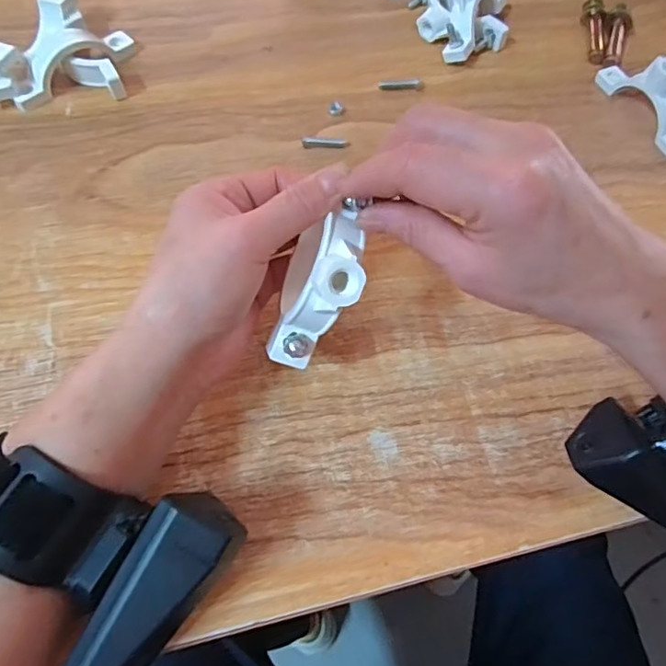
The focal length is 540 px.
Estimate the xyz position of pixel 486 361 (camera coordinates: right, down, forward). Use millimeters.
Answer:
(83, 14, 289)

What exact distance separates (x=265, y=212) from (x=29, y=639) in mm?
173

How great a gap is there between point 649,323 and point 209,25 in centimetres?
37.8

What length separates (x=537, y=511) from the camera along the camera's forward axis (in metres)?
0.257

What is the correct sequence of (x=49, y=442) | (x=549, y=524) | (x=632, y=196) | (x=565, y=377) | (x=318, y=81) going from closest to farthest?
1. (x=49, y=442)
2. (x=549, y=524)
3. (x=565, y=377)
4. (x=632, y=196)
5. (x=318, y=81)

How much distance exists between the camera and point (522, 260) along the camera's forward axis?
0.608 ft

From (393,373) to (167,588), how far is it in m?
0.139

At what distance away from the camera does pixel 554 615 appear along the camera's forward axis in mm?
471

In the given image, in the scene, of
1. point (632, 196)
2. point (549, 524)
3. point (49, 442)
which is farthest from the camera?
point (632, 196)

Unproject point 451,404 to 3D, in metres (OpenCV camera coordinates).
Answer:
(0.062, 0.036, 0.279)

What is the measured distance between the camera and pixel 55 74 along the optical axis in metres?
0.380

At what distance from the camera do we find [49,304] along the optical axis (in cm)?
30.4

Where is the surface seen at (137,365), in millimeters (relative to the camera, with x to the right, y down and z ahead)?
(-73, 11, 213)

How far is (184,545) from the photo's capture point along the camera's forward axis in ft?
0.686

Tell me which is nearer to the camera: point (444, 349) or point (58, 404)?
point (58, 404)

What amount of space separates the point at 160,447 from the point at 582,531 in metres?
0.194

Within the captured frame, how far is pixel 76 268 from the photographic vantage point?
1.035 feet

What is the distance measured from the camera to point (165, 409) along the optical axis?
22.5 centimetres

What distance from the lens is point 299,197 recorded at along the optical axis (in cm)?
22.6

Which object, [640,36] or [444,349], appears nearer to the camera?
[444,349]

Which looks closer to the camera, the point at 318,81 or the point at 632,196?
the point at 632,196

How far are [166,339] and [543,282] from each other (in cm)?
14.2

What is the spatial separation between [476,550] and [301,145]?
258 millimetres
